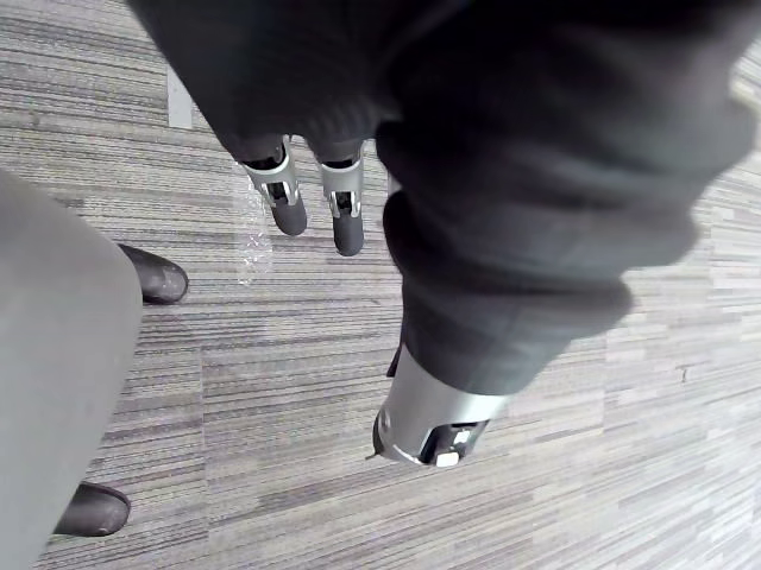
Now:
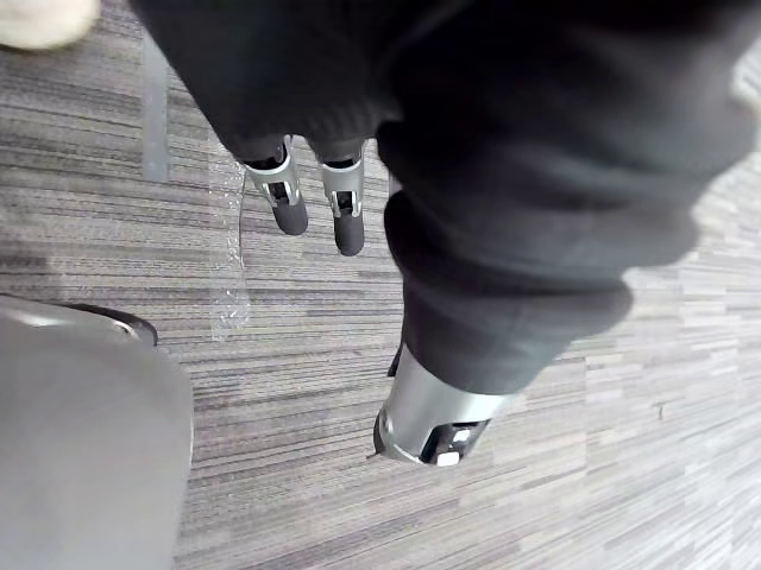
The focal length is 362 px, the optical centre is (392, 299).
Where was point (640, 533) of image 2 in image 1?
[657, 493]
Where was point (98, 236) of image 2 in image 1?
[129, 181]
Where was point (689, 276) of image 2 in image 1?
[721, 235]
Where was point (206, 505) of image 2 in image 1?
[236, 435]
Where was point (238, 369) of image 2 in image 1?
[263, 312]
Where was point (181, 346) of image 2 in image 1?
[209, 287]
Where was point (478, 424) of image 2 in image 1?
on the gripper
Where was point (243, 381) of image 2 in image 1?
[267, 323]
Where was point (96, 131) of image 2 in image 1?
[124, 78]
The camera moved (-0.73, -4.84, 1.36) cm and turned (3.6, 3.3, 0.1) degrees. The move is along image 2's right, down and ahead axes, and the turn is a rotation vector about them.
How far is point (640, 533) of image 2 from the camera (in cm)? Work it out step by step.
Match in image 1: (657, 493)
Lens distortion: small
Without the rotation = (657, 493) rotated by (-3.6, -3.3, -0.1) degrees = (635, 514)
Parallax in y = 514 − 533 = -19 px
Pixels from centre = 514 − 299 = 215 px
Depth = (focal length × move down − pixels from centre × move ahead) ÷ parallax = (362 × (-4.84) − 215 × 1.36) ÷ (-19) = (-1752.08 − 292.4) ÷ (-19) = -2044.48 ÷ (-19) = 107.6 cm
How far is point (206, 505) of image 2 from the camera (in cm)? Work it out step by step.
Match in image 1: (236, 435)
Lens distortion: small
Without the rotation = (236, 435) rotated by (-3.6, -3.3, -0.1) degrees = (206, 466)
Parallax in y = 466 − 505 = -39 px
Pixels from centre = 466 − 299 = 167 px
Depth = (focal length × move down − pixels from centre × move ahead) ÷ parallax = (362 × (-4.84) − 167 × 1.36) ÷ (-39) = (-1752.08 − 227.12) ÷ (-39) = -1979.2 ÷ (-39) = 50.7 cm
